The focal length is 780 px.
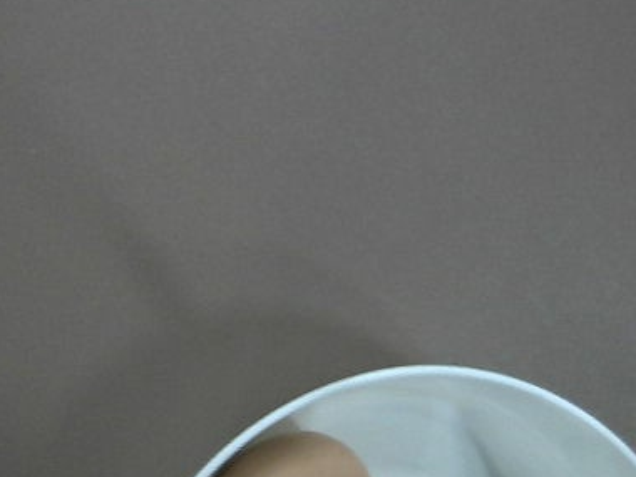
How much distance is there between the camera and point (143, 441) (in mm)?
192

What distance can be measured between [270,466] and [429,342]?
0.057 metres

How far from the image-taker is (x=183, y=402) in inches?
7.61

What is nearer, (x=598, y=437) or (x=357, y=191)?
(x=598, y=437)

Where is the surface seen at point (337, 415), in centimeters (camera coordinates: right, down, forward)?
(0.5, 4.3, 19.1)

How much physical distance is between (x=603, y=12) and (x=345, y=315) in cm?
10.8

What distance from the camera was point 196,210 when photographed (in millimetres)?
194

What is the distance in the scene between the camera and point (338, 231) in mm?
199

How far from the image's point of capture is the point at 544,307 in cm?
20.6

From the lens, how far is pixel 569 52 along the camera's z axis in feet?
0.683

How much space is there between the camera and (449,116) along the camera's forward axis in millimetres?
203

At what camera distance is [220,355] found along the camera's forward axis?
195mm

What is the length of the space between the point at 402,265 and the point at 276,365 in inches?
1.60

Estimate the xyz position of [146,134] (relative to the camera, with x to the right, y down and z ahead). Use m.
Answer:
(-0.043, -0.026, 0.192)

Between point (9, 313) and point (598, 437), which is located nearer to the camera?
point (598, 437)

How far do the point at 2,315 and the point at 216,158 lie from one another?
0.064 m

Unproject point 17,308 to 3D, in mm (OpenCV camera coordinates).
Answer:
(-72, 17, 188)

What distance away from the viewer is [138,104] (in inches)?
7.56

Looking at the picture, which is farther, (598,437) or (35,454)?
(35,454)

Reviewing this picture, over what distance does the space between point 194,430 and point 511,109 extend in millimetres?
116

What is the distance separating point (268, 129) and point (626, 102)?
0.321 feet
